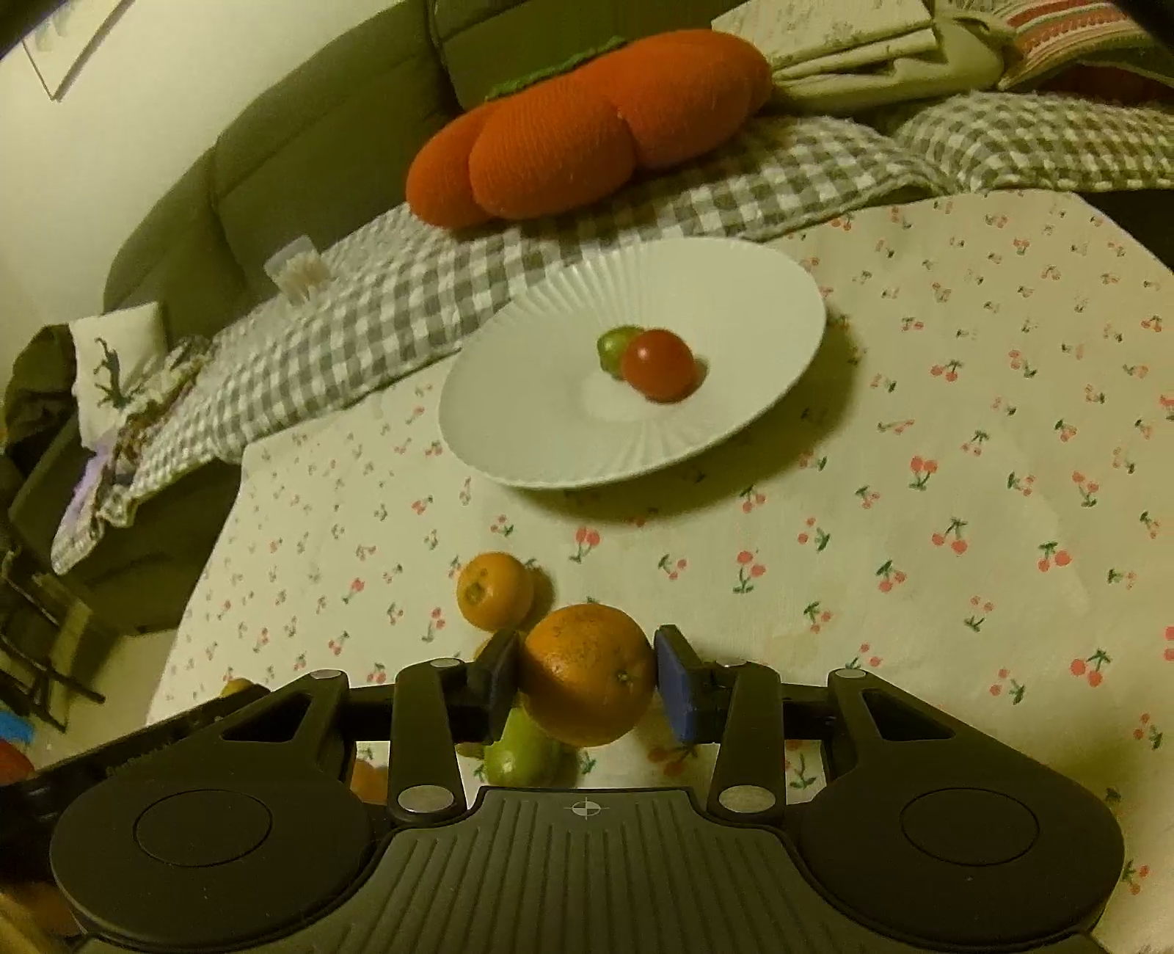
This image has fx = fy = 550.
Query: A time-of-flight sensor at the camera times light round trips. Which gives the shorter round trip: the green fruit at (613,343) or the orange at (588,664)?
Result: the orange
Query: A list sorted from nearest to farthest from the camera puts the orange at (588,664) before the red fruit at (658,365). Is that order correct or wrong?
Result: correct
